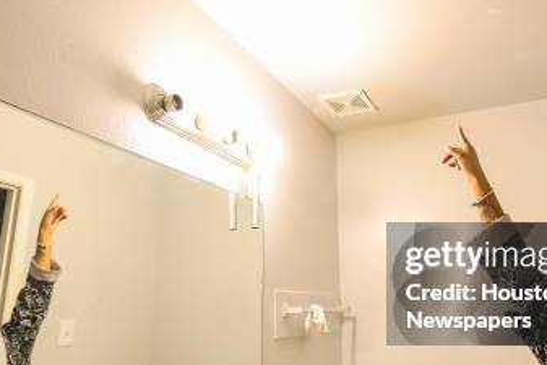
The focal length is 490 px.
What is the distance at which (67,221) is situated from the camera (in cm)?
105

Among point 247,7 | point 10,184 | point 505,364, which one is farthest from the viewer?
point 505,364

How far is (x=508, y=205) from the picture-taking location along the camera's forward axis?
6.90ft

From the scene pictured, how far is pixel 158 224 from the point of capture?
4.26 ft

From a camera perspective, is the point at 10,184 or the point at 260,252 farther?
the point at 260,252

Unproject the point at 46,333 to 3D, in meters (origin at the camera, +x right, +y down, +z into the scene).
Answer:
(-0.44, 0.29, 0.99)

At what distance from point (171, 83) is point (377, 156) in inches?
51.0

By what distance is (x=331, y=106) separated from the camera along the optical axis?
2.15 meters

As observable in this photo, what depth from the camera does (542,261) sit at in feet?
4.97

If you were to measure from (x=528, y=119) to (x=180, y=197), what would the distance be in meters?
1.63

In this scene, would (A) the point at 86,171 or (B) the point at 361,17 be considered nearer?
(A) the point at 86,171

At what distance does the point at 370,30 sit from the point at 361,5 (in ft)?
0.47

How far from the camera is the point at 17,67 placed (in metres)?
0.97

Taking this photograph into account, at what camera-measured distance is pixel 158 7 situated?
138 centimetres

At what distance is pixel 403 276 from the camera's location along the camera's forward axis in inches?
87.1

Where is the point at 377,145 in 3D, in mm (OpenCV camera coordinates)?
(517, -186, 2408)

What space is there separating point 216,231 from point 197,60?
525 mm

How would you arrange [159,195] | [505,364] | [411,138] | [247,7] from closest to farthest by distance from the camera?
[159,195] → [247,7] → [505,364] → [411,138]

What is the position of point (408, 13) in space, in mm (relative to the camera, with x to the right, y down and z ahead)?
(436, -544, 1557)

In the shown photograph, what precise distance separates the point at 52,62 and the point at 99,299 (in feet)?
1.72

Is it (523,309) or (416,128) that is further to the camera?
(416,128)

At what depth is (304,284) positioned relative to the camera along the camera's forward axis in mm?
1989

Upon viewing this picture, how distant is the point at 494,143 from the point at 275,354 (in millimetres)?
1349
